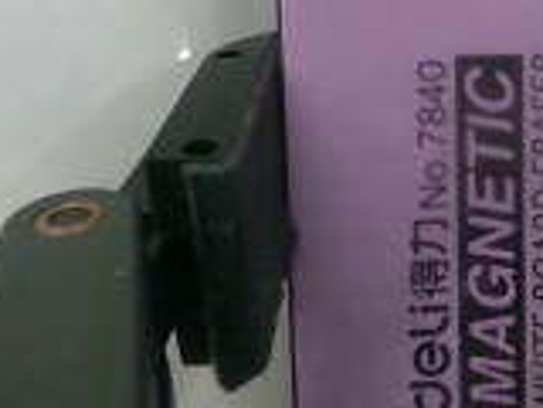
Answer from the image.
the purple magnetic whiteboard eraser seen at (480,178) depth (from camera) (centimetres): 9
the spot at (398,219) depth value (centimetres): 9
depth diff the spot at (55,96) - the spot at (28,236) (centimetres): 9
viewer distance to the spot at (351,110) (centimetres): 9
real distance the spot at (398,219) to the purple magnetic whiteboard eraser seen at (480,178) (centimetres): 1
Distance (the spot at (55,96), the spot at (28,236)) (centimetres): 9
Euclidean distance the spot at (93,283) to the spot at (503,45) (centimetres): 5
Euclidean the spot at (351,110)–the spot at (232,209) (centimetres): 2
